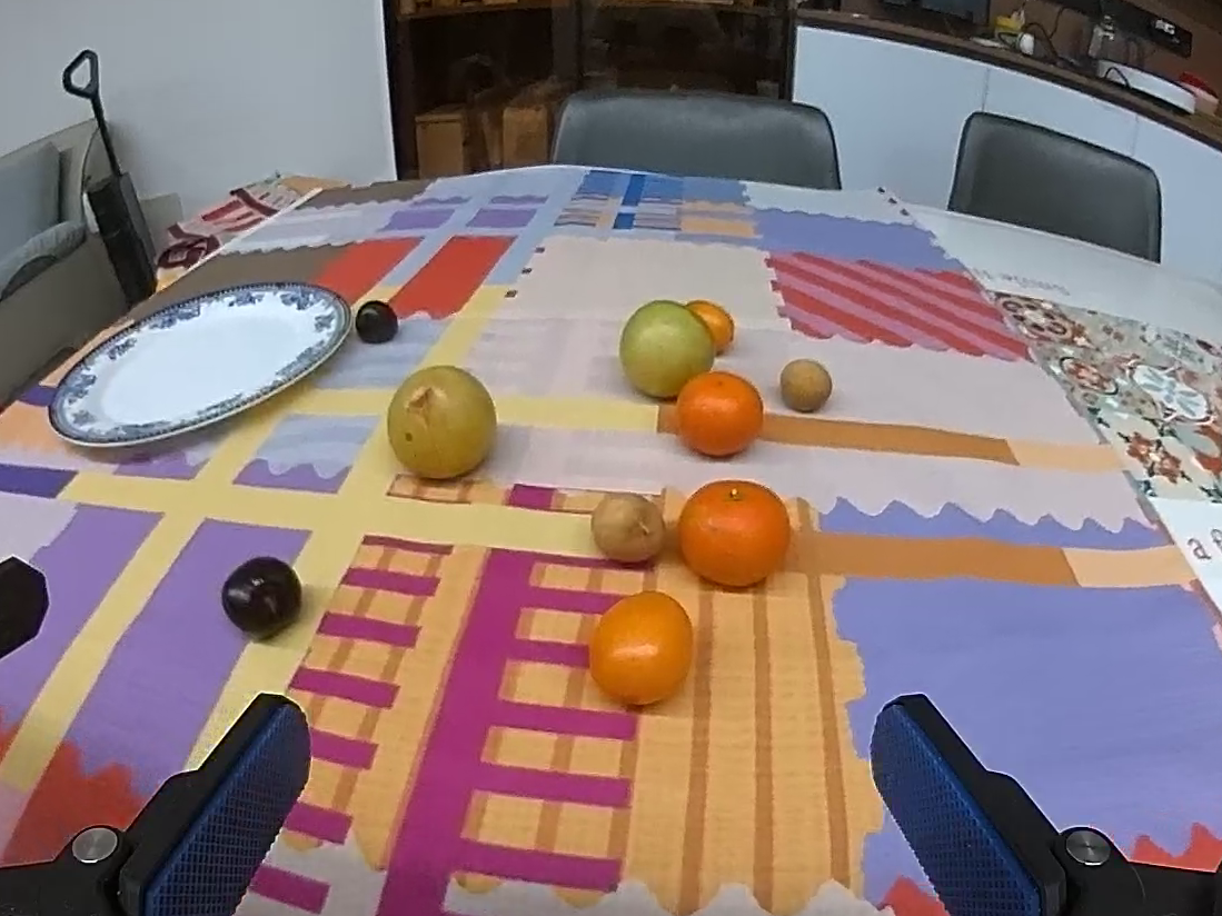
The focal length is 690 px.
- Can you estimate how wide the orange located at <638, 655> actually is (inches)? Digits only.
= 1.2
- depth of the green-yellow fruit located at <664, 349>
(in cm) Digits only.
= 32.8
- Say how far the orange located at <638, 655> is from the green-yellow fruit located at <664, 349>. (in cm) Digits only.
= 17.6
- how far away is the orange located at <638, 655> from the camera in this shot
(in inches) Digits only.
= 7.9
